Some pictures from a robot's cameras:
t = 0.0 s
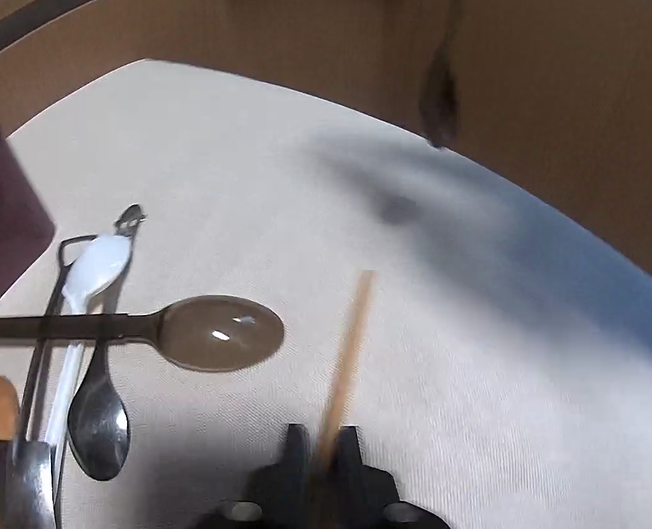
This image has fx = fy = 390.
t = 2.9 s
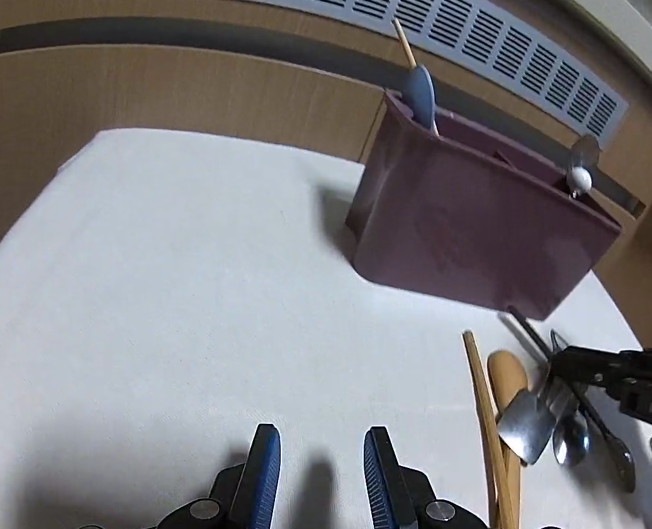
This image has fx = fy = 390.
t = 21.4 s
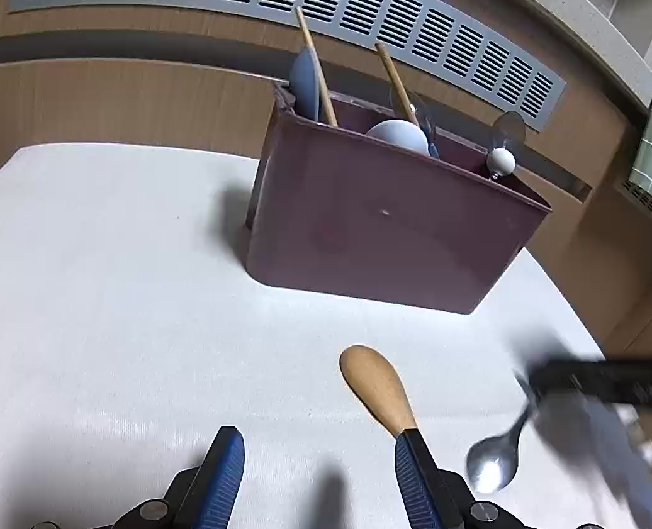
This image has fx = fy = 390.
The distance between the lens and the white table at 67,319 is 0.17 meters.
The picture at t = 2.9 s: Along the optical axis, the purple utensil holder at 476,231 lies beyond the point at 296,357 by 0.04 meters.
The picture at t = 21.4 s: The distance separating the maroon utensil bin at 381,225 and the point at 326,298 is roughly 0.06 meters.
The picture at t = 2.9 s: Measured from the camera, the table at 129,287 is 0.19 meters away.
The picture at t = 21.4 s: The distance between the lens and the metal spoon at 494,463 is 0.18 meters.
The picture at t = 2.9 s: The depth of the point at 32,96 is 0.30 meters.
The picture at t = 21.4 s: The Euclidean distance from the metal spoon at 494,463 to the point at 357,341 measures 0.11 meters.
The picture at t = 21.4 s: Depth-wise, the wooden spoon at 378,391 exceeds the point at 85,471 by 0.08 meters.
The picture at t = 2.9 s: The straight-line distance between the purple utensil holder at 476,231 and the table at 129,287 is 0.20 meters.
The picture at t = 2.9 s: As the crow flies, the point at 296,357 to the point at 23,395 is 0.13 meters.
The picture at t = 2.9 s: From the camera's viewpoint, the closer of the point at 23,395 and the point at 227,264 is the point at 23,395.
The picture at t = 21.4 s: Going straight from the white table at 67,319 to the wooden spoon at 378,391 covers 0.17 meters.
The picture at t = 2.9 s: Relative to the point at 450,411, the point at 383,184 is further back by 0.04 meters.
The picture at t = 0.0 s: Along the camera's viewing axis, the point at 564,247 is 0.20 meters out.
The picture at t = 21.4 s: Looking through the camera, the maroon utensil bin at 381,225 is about 0.22 meters away.
